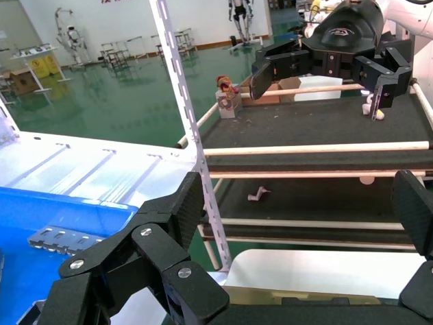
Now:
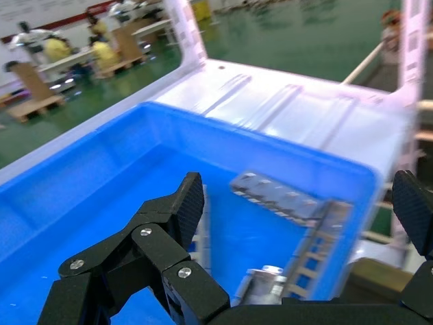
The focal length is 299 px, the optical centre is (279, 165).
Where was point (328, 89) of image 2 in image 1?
[138, 150]
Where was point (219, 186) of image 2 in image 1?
[18, 245]
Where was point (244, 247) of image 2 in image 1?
[34, 288]
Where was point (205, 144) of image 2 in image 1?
[2, 211]
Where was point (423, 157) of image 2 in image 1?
[266, 192]
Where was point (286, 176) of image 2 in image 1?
[79, 225]
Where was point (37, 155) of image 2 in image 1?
out of view
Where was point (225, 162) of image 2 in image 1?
[25, 223]
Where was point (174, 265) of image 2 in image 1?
on the gripper
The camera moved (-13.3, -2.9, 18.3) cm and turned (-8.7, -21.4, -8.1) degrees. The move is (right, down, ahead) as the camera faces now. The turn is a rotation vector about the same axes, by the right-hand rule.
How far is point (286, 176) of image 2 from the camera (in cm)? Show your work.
Match in image 1: (79, 225)
Lens distortion: small
Corrected for the turn = (79, 225) rotated by (8.7, 21.4, 8.1) degrees = (212, 156)
Parallax in x = 212 - 286 = -74 px
Pixels from centre = 212 - 279 = -67 px
Depth = (focal length × move right - pixels from centre × move ahead) / parallax = (299 × (-13.3) - (-67) × 18.3) / (-74) = (-3976.7 - (-1226.1)) / (-74) = -2750.6 / (-74) = 37.2 cm
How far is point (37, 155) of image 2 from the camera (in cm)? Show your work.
Match in image 1: out of view, so can't triangulate
Estimated depth ≈ 46.6 cm
